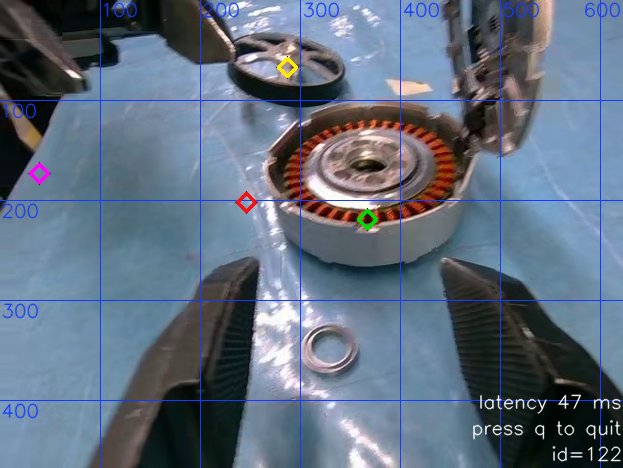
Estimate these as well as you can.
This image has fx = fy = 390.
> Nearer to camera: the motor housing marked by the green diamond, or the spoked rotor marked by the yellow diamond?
Looking at the motor housing marked by the green diamond and the spoked rotor marked by the yellow diamond, the camera sits closer to the motor housing.
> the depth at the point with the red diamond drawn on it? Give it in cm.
Relative to the camera, the point with the red diamond drawn on it sits at a depth of 21.0 centimeters.
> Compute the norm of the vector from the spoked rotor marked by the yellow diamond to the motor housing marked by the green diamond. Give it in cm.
Going straight from the spoked rotor marked by the yellow diamond to the motor housing marked by the green diamond covers 15.4 centimeters.
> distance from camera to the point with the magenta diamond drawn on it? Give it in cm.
Along the camera's viewing axis, the point with the magenta diamond drawn on it is 26.2 centimeters out.
